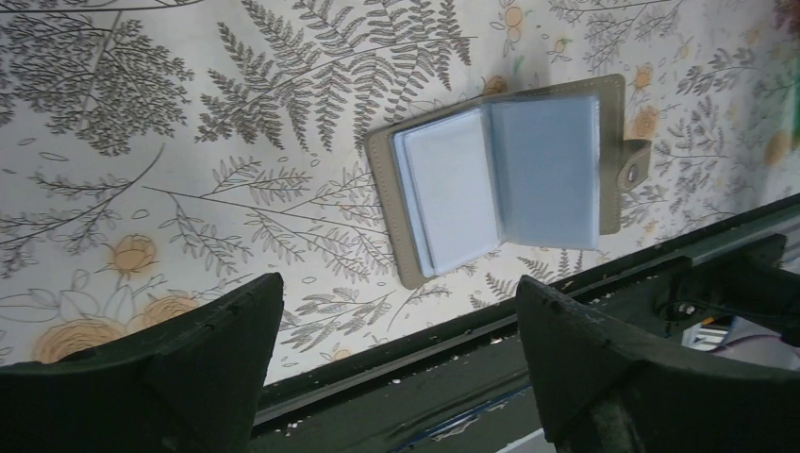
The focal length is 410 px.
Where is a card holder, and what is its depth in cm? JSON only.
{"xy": [475, 170], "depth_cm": 24.9}
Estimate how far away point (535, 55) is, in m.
0.257
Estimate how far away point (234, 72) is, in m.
0.188
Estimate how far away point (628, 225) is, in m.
0.351
